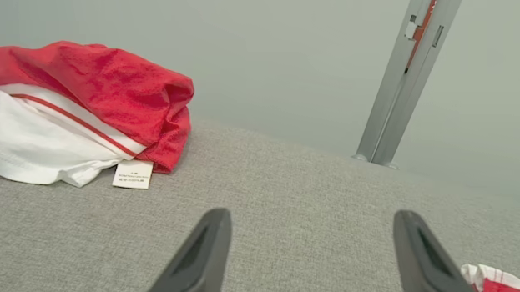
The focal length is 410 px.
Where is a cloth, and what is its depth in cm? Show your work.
Position in the image: (86, 108)
Edges: (26, 182), (33, 48)
Apparent span = sqrt((33 - 26)**2 + (182 - 48)**2) = 134 px
Real span ~ 10.0 cm
Distance = focal length * real span / apparent span = 410 * 10.0 / 134 = 30.6 cm
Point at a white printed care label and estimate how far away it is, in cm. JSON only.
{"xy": [134, 169], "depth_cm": 32.2}
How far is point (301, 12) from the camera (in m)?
0.669
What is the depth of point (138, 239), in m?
0.267
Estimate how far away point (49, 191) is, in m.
0.290
